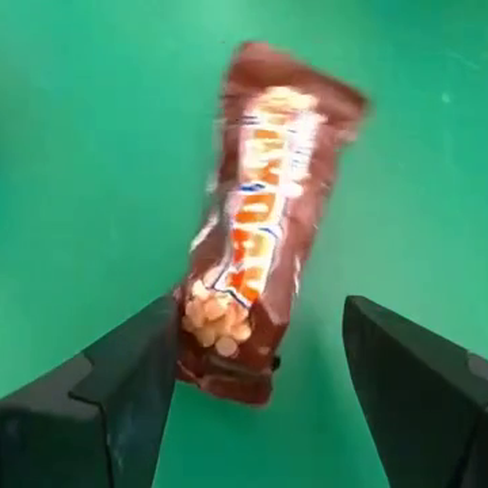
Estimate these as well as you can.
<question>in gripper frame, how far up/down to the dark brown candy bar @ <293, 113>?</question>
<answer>Shift 4.7 centimetres up.</answer>
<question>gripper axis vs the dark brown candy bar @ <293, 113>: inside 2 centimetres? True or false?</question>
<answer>false</answer>
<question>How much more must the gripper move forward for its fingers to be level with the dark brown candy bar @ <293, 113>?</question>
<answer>Still 2.5 centimetres.</answer>
